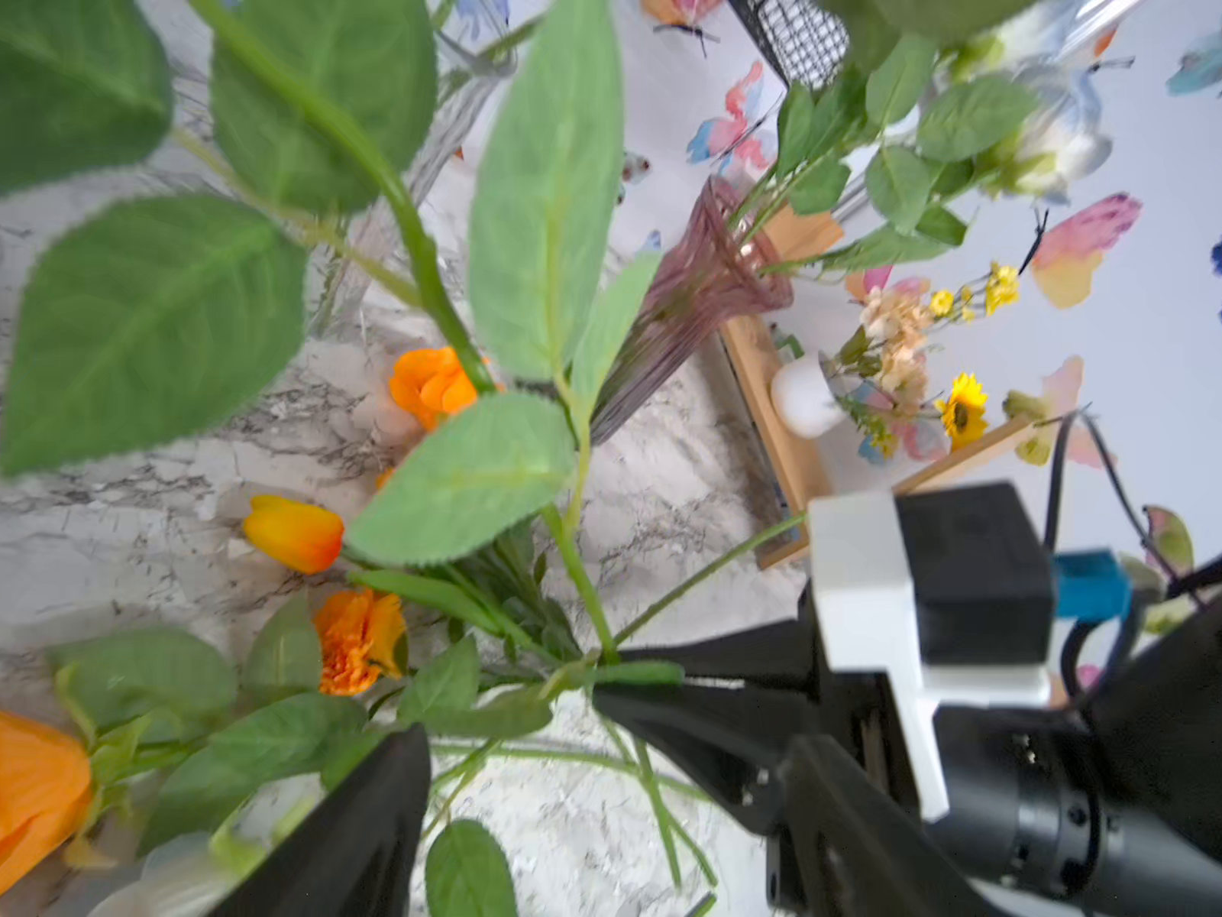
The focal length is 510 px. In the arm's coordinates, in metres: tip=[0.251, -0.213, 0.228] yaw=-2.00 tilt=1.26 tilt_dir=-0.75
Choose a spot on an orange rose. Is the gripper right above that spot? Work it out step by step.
Orange rose: pixel (361, 622)
Going straight down, the gripper lands at: (251, 832)
Error right in the picture: about 0.008 m
Error up in the picture: about 0.077 m
Picture right, in the arm's axes = (cos(yaw), sin(yaw)) = (cos(-2.00), sin(-2.00)) = (-0.416, -0.909)
Picture up, in the arm's axes = (-sin(yaw), cos(yaw)) = (0.909, -0.416)
Move = error right * picture right + error up * picture up = 0.008 * (-0.416, -0.909) + 0.077 * (0.909, -0.416) = (0.067, -0.039) m
New position = tip + move = (0.251, -0.213) + (0.067, -0.039) = (0.318, -0.252) m
Length of the move = sqrt(0.067^2 + (-0.039)^2) = 0.078 m
Lined up (within 0.02 m)? 0.078 >= 0.02, so no
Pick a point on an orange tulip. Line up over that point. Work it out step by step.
Orange tulip: pixel (295, 529)
Going straight down, the gripper lands at: (251, 832)
Error right in the picture: about -0.033 m (measured in the arm's xy plane; from this camera angle, the point appears right of the landing spot)
Error up in the picture: about 0.109 m
Picture right, in the arm's axes = (cos(yaw), sin(yaw)) = (cos(-2.00), sin(-2.00)) = (-0.416, -0.909)
Picture up, in the arm's axes = (-sin(yaw), cos(yaw)) = (0.909, -0.416)
Move = error right * picture right + error up * picture up = -0.033 * (-0.416, -0.909) + 0.109 * (0.909, -0.416) = (0.113, -0.015) m
New position = tip + move = (0.251, -0.213) + (0.113, -0.015) = (0.364, -0.228) m
Length of the move = sqrt(0.113^2 + (-0.015)^2) = 0.114 m
Lined up before moving (within 0.02 m)? 0.114 >= 0.02, so no
